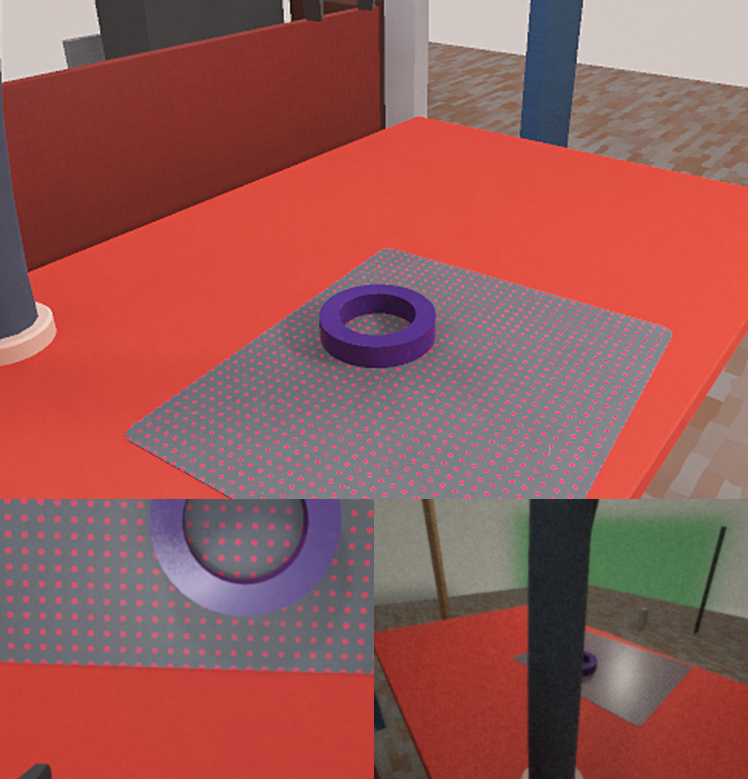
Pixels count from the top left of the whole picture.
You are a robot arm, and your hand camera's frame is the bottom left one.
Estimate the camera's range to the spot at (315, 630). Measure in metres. 0.419 m
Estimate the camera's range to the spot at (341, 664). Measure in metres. 0.424 m
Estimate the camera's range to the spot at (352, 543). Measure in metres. 0.405 m
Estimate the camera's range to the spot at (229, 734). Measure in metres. 0.440 m
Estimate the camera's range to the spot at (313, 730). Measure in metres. 0.437 m
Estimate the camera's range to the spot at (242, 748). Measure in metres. 0.442 m
